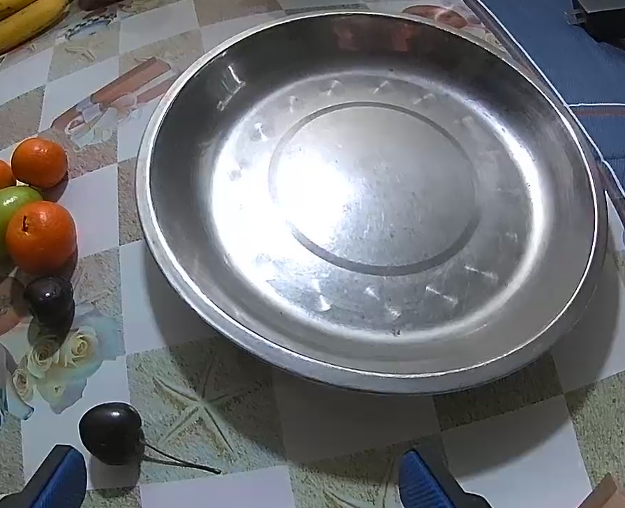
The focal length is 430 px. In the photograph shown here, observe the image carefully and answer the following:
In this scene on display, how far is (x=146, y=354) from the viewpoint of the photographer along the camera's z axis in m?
0.184

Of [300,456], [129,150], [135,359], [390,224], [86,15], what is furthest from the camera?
[86,15]

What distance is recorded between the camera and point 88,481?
0.507 ft

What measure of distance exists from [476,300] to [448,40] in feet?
0.542

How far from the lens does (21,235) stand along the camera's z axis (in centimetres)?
18.1

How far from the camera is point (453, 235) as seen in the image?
8.21 inches

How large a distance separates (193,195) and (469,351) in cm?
14.9

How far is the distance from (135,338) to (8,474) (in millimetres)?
103

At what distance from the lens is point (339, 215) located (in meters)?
0.215

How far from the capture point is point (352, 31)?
9.95 inches

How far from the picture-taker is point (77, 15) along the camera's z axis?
34.4cm

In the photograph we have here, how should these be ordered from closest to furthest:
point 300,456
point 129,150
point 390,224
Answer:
point 300,456
point 390,224
point 129,150

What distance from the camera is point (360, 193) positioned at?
0.221m

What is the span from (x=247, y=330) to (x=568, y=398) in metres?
0.152

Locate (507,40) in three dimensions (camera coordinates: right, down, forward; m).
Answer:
(0.161, -0.176, 0.289)

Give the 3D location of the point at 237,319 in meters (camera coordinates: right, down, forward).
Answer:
(-0.029, 0.025, 0.161)

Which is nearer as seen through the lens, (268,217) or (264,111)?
(268,217)

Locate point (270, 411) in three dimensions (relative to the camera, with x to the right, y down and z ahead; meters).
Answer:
(-0.017, 0.066, 0.171)

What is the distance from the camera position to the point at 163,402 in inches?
6.81

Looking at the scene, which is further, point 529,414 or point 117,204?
point 117,204

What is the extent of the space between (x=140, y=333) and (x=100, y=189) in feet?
0.324

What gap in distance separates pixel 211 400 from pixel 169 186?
4.12 inches

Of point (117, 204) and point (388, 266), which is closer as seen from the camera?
point (388, 266)
